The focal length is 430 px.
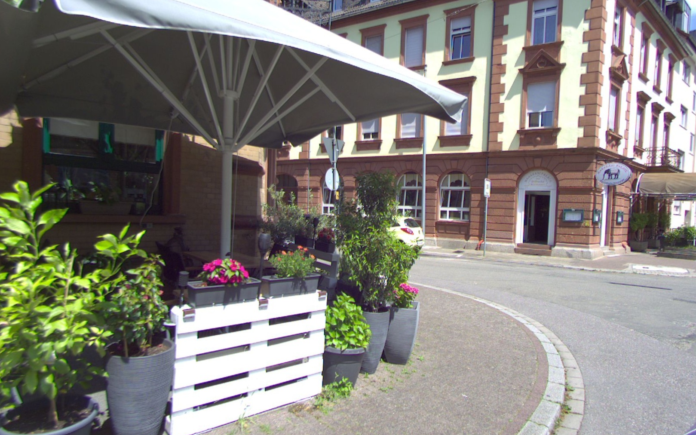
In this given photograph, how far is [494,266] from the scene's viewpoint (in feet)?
42.7

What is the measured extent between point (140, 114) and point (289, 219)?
254 centimetres

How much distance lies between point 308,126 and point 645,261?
14620 millimetres

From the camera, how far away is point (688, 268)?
14.0 m

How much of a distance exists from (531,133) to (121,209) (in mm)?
16368

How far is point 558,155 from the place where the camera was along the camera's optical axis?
17.1 m

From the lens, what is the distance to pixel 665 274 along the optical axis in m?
12.5

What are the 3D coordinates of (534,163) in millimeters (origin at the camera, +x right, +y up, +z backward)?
(7721, 2134, -17610)

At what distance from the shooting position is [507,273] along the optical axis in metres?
11.5

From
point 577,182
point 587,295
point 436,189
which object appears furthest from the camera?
point 436,189

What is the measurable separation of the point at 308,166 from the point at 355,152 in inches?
124

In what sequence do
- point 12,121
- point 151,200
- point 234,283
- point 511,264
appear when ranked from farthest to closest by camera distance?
point 511,264
point 151,200
point 12,121
point 234,283

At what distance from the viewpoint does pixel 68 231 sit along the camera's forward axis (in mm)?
5272

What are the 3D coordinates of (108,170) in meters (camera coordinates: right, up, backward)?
(-3.32, 0.62, -5.97)

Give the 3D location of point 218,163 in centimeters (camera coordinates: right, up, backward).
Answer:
(-196, 79, -647)

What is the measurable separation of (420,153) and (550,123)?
18.6 feet

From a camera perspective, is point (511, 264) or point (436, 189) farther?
point (436, 189)

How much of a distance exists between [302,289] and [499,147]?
14348mm

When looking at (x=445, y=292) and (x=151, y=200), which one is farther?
(x=445, y=292)

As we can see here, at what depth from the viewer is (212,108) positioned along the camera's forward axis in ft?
13.5

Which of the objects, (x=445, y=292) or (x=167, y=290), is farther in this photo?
(x=445, y=292)

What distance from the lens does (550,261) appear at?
15370mm

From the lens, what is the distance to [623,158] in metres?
18.4
